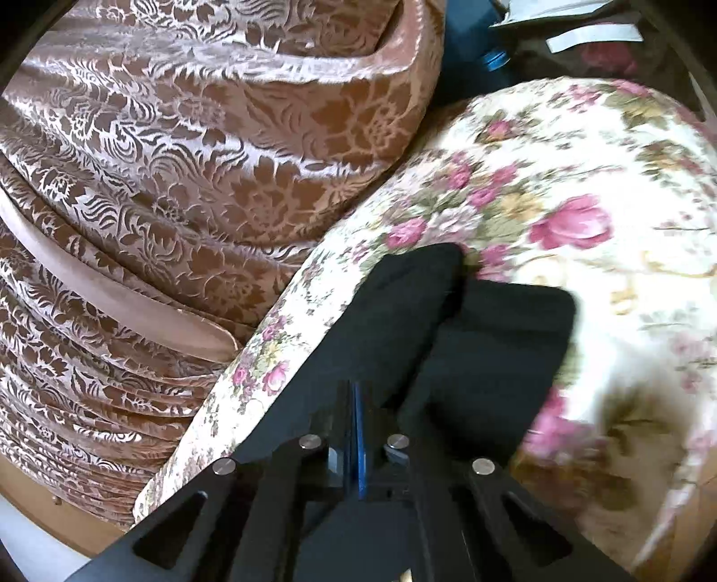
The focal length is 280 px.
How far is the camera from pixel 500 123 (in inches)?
10.60

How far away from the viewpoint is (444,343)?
17.2cm

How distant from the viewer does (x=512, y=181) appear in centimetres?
21.9

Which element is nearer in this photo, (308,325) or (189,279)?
(308,325)

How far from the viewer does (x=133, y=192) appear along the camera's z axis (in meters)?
0.39

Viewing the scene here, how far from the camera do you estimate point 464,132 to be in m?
0.33

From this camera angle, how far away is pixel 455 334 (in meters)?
0.17

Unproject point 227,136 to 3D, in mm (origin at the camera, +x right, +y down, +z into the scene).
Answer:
(-217, -306, 372)

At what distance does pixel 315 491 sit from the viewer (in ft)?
0.22

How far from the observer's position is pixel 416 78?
0.987ft

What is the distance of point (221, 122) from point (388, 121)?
0.28 metres

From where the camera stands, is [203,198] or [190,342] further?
[190,342]

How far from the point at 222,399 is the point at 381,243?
0.40 meters

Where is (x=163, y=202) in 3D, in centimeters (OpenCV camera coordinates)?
(-38.0, -22.1, 42.6)

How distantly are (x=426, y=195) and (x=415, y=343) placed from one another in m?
0.23

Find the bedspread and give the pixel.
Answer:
(582, 178)

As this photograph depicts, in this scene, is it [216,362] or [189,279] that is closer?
[189,279]

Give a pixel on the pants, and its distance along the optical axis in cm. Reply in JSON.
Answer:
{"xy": [484, 340], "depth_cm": 14.7}

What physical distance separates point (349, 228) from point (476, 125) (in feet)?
0.91
